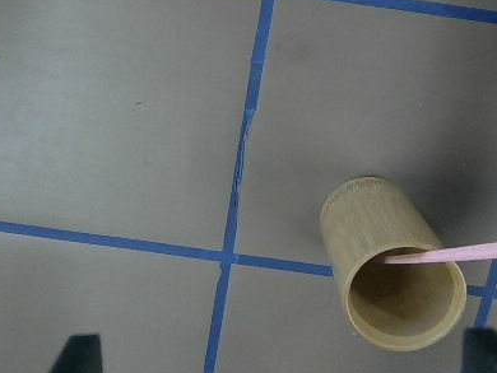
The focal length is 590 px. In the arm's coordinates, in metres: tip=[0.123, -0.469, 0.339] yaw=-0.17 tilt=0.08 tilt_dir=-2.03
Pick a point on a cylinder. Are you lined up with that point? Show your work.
Cylinder: at (403, 308)
Where the gripper would land: (259, 121)
Offset right in the image ≈ 0.105 m
Offset up in the image ≈ -0.131 m
Image right, in the arm's axes = (cos(yaw), sin(yaw)) = (cos(-0.17), sin(-0.17)) = (0.986, -0.169)
Image up, in the arm's axes = (-sin(yaw), cos(yaw)) = (0.169, 0.986)
Move = offset right × image right + offset up × image up = 0.105 × (0.986, -0.169) + (-0.131) × (0.169, 0.986) = (0.081, -0.147) m
Target = tip + move = (0.123, -0.469) + (0.081, -0.147) = (0.204, -0.616) m
Distance to move = √(0.081² + (-0.147)²) = 0.168 m
Lined up (within 0.02 m)? 0.168 ≥ 0.02, so no
